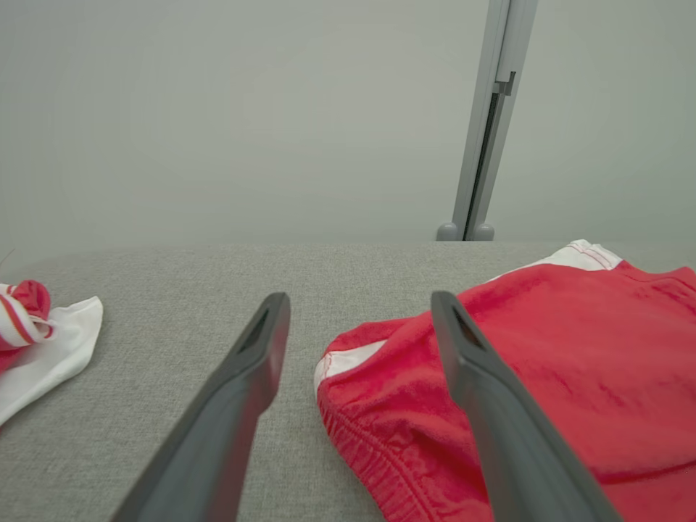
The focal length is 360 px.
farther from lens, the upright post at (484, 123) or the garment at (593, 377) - the upright post
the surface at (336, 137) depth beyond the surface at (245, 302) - 34.2 centimeters
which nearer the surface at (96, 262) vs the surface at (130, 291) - the surface at (130, 291)
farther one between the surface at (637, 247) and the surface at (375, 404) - the surface at (637, 247)
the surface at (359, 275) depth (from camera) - 30.8 centimeters
